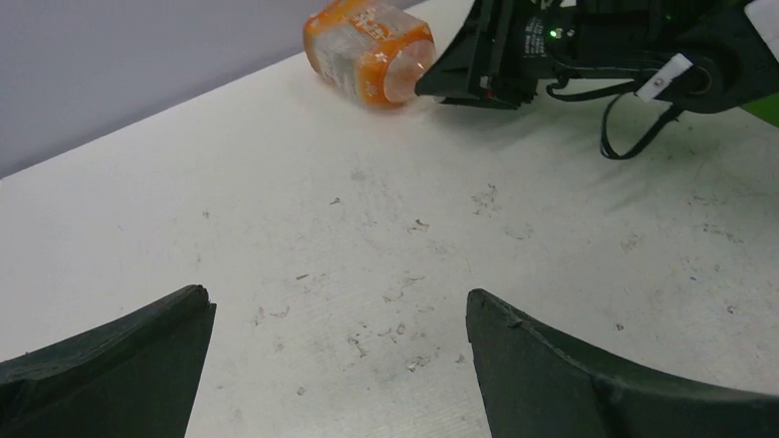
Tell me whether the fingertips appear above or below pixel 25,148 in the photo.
below
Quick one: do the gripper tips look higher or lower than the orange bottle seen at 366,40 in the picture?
lower
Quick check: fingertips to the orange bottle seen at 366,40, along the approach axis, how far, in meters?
0.400 m
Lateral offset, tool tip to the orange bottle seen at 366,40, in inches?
0.7 in right
